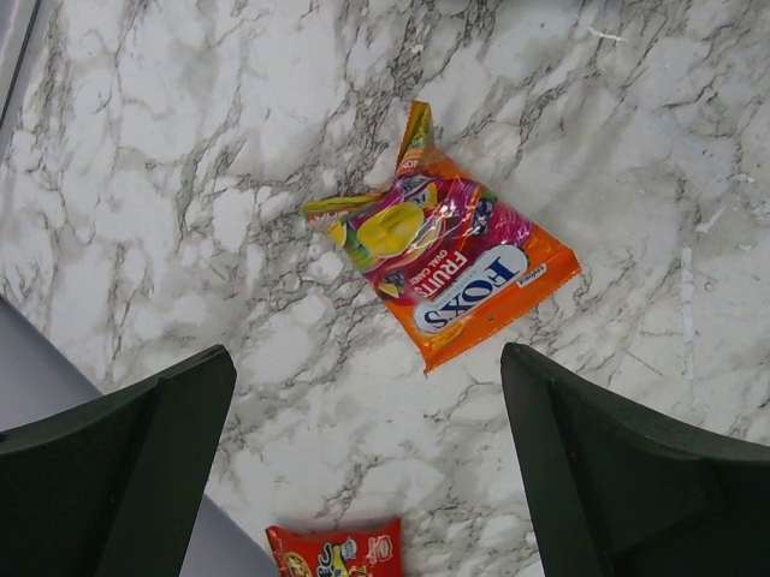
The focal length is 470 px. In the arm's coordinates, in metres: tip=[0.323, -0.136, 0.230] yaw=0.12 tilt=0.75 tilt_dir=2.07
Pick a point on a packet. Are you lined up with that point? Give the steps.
Packet: at (458, 265)
Going straight down, the gripper lands at: (463, 275)
Gap right in the picture: about -0.003 m
Gap up in the picture: about 0.007 m
Picture right, in the arm's axes = (cos(yaw), sin(yaw)) = (cos(0.12), sin(0.12)) = (0.993, 0.120)
Picture up, in the arm's axes = (-sin(yaw), cos(yaw)) = (-0.120, 0.993)
Move = gap right * picture right + gap up * picture up = -0.003 * (0.993, 0.120) + 0.007 * (-0.120, 0.993) = (-0.004, 0.007) m
New position = tip + move = (0.323, -0.136) + (-0.004, 0.007) = (0.319, -0.129) m
Distance to move = sqrt((-0.004)^2 + 0.007^2) = 0.008 m
Lined up (within 0.02 m)? 0.008 < 0.02, so yes
